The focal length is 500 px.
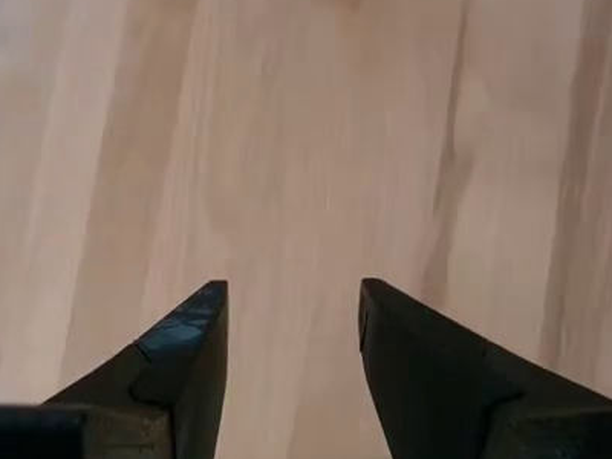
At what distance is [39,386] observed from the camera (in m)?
0.270

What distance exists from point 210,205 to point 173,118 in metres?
0.055

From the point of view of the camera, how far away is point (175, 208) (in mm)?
259

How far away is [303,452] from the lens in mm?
229

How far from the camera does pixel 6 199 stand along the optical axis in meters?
0.292

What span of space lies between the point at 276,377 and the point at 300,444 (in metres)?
0.031

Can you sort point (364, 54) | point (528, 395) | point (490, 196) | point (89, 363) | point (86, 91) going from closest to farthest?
point (528, 395) < point (490, 196) < point (364, 54) < point (89, 363) < point (86, 91)

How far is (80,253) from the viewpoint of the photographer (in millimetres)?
273

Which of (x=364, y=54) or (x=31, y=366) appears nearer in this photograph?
(x=364, y=54)

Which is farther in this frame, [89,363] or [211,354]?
[89,363]

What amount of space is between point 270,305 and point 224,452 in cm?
7.5

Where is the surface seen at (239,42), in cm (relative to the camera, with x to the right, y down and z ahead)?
(-3.6, -10.0, 26.0)

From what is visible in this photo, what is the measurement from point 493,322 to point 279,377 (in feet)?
0.317

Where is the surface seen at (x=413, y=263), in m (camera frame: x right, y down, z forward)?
(0.046, 0.015, 0.226)

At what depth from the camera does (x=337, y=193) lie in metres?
0.238

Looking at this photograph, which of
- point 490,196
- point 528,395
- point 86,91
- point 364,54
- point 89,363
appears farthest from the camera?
point 86,91

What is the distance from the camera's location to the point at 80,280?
0.271m

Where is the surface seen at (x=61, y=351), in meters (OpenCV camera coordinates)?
(-0.139, 0.070, 0.269)

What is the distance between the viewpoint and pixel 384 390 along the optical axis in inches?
3.61

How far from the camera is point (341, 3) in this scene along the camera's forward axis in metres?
0.248

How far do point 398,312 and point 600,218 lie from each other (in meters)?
0.158

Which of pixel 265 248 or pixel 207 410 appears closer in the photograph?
pixel 207 410

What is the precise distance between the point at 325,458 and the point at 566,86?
0.190m
